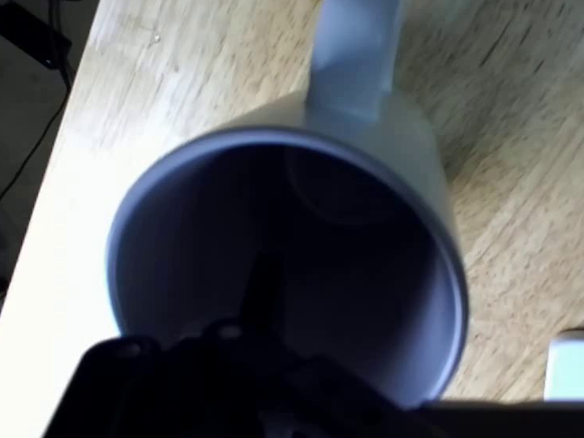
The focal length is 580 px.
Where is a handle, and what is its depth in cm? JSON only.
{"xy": [361, 16], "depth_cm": 12.7}
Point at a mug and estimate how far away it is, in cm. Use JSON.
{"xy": [308, 187], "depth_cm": 24.8}
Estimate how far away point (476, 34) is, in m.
0.22
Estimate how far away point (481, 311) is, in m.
0.27
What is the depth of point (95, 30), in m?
0.25
